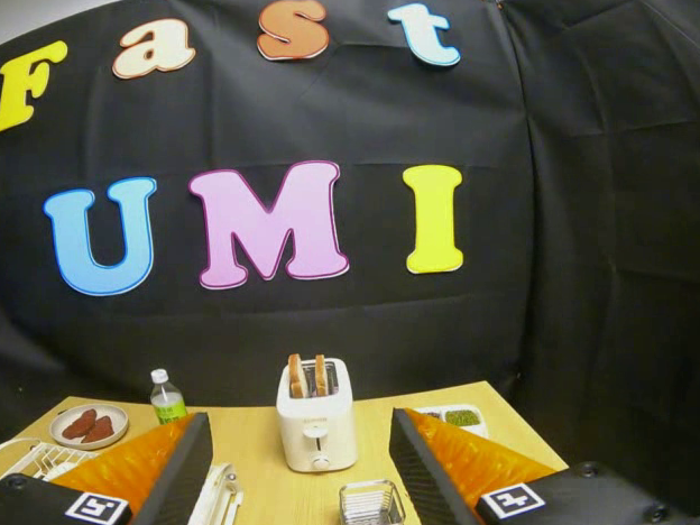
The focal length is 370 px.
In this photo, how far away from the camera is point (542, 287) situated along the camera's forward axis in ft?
3.208

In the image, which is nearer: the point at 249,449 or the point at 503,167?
the point at 249,449

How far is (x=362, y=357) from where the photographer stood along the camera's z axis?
35.20 inches

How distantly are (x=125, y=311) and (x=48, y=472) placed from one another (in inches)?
19.44

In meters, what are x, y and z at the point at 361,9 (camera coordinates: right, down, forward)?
(0.068, -0.852, 0.834)

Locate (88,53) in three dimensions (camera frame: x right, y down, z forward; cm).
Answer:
(-71.4, -70.5, 67.6)

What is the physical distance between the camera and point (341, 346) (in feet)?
2.885

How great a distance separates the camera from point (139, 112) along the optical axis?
73.6 cm

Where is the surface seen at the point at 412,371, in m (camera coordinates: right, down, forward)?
(0.172, 0.330, 0.930)

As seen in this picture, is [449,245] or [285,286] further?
[449,245]

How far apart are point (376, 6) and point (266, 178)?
28.50 inches

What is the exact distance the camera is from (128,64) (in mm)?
714

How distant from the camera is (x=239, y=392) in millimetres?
836

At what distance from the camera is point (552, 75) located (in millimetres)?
855

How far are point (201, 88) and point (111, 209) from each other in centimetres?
41.2

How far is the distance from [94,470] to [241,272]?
76.0cm

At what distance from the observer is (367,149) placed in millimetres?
862

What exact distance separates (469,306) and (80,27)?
1514 mm

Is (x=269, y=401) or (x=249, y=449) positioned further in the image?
(x=269, y=401)

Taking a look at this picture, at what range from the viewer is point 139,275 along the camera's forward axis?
2.510 ft

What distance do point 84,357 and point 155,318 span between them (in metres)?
0.268
